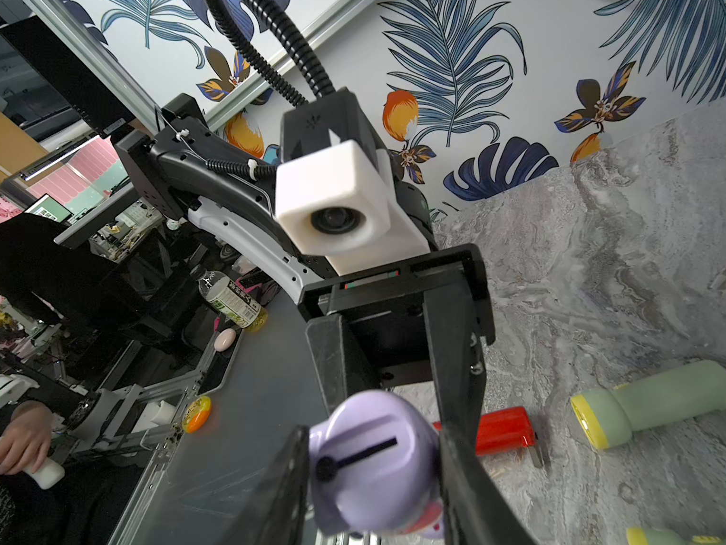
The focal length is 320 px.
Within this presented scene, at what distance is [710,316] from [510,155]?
0.411 meters

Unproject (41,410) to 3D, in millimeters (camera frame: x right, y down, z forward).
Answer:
(-690, 274, 723)

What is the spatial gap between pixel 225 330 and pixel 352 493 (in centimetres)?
79.0

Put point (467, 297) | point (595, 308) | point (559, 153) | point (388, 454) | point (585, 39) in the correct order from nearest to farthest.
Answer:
point (388, 454) → point (467, 297) → point (595, 308) → point (585, 39) → point (559, 153)

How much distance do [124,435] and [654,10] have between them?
1289 millimetres

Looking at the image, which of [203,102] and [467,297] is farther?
[203,102]

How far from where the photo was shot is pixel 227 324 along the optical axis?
2.800ft

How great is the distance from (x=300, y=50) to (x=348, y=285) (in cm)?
10.5

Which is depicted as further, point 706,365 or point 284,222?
point 706,365

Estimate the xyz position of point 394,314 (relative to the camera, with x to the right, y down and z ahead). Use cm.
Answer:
(1.6, 1.9, 15.9)

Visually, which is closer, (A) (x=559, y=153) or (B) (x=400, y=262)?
(B) (x=400, y=262)

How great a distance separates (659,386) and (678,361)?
0.184 ft

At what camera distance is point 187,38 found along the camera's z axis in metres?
0.551

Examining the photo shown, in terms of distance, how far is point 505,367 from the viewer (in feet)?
1.318

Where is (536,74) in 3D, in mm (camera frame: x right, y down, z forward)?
(300, -320, 527)

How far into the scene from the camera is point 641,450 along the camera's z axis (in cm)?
28.6

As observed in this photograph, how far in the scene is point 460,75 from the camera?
54.4cm

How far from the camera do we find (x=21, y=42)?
23.19 inches

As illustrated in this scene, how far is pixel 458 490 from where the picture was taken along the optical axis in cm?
7.8

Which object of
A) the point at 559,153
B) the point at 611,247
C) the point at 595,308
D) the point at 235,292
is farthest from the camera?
the point at 235,292

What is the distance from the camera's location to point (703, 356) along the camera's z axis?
0.298 meters

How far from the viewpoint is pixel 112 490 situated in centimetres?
71.4

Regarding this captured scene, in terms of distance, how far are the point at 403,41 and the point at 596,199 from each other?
394 millimetres
